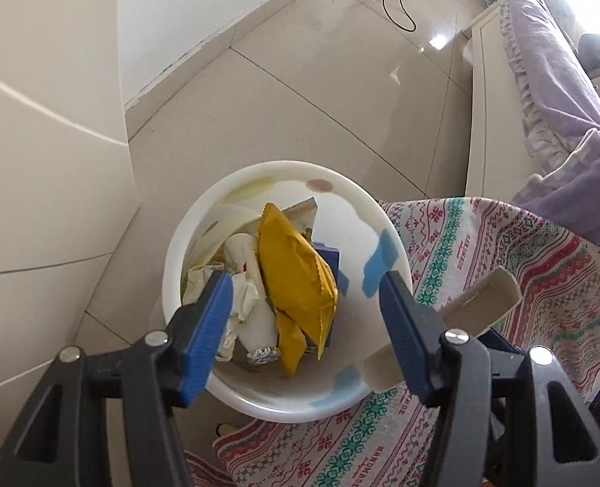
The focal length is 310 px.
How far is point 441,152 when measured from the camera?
0.763 meters

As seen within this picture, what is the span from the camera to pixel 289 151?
1.838 feet

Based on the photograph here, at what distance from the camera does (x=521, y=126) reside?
55.4 centimetres

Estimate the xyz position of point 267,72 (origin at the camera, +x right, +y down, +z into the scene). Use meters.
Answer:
(-0.070, -0.354, 0.575)

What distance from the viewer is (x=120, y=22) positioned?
219 mm

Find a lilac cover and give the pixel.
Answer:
(564, 84)

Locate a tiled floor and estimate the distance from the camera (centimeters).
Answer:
(318, 84), 62.5 centimeters

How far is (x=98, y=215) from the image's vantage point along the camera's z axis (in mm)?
267

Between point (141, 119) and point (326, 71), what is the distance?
0.441 metres

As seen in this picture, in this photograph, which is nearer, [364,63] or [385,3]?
[364,63]

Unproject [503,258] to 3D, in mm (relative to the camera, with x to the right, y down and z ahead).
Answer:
(222, 24, 289)

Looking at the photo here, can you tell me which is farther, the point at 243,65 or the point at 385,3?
the point at 385,3

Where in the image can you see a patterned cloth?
(493, 247)

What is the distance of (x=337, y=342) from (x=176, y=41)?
17.56 inches

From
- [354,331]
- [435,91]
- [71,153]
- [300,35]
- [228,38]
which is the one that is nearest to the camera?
[71,153]

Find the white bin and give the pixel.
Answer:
[197, 230]

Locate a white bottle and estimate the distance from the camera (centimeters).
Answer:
(263, 322), 21.0 centimeters

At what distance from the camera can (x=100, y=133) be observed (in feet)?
0.584

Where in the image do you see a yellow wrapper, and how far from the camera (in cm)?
(293, 266), 20.0 cm

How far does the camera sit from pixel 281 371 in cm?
22.5

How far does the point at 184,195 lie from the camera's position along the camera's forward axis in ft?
1.515

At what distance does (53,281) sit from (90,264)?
96 mm

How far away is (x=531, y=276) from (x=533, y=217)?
8.4 centimetres
